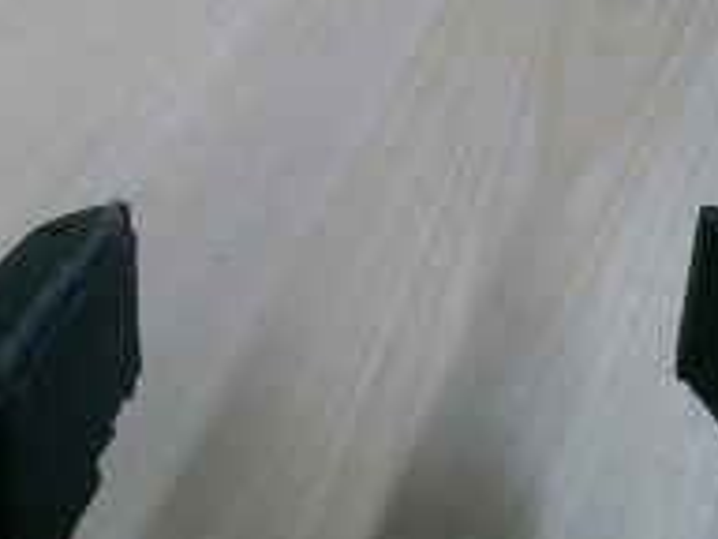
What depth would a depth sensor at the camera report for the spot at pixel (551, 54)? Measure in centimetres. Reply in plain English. The spot at pixel (551, 54) appears at a camera distance of 17.1 cm.
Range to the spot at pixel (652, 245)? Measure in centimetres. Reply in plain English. The spot at pixel (652, 245) has a depth from the camera of 15.3 cm.
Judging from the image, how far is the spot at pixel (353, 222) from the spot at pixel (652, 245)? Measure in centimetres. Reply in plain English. From the spot at pixel (353, 222) to the spot at pixel (652, 245) it is 5.6 cm.
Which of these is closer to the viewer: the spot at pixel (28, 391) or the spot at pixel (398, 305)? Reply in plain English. For the spot at pixel (28, 391) versus the spot at pixel (398, 305), closer to the camera is the spot at pixel (28, 391).
